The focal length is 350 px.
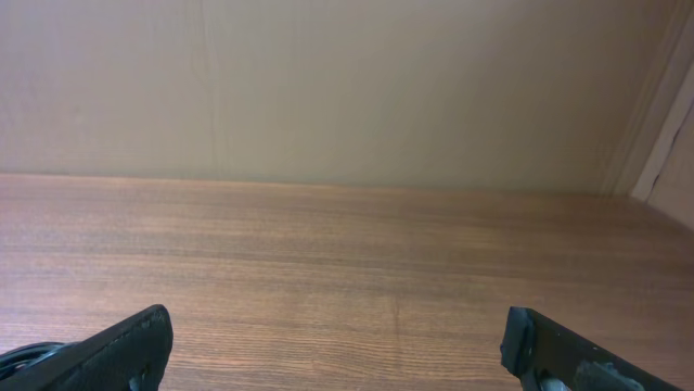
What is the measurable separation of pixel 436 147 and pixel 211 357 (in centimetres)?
47.3

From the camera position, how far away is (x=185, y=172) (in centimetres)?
63.8

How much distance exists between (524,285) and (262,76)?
1.567ft

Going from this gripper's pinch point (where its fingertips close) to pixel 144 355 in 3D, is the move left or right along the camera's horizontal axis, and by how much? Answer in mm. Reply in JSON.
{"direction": "left", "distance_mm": 47}

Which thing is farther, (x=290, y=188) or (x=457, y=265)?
(x=290, y=188)

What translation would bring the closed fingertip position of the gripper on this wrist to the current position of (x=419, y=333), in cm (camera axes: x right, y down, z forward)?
(7.1, 9.6, 23.5)

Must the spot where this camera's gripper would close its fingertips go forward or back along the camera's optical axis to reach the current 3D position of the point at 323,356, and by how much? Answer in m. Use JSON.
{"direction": "forward", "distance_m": 0.209}

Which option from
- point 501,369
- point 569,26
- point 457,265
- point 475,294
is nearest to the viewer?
point 501,369

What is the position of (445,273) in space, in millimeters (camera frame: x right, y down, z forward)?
(119, 92, 413)

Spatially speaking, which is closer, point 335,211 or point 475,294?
point 475,294

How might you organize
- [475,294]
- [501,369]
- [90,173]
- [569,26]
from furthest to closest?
[90,173] > [569,26] > [475,294] > [501,369]

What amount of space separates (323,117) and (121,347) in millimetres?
545

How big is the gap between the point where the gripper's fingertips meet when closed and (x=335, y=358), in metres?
0.23

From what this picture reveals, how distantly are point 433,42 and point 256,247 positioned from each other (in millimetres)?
403

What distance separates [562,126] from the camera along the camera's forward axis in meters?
0.59

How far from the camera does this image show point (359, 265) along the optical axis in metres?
0.42

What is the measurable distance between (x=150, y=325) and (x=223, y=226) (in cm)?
42.2

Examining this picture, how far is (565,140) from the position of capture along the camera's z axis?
1.974 ft

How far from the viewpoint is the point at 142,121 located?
0.60m

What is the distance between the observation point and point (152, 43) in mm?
550

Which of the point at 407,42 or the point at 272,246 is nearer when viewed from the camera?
the point at 272,246

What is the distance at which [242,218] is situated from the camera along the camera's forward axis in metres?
0.51

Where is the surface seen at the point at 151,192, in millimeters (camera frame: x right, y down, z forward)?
(-317, -3, 577)

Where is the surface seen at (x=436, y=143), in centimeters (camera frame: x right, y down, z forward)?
(16.1, -8.8, 61.0)

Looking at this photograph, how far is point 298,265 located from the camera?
416 mm

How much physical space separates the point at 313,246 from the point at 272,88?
28.0 centimetres

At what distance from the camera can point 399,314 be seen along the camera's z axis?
351 mm
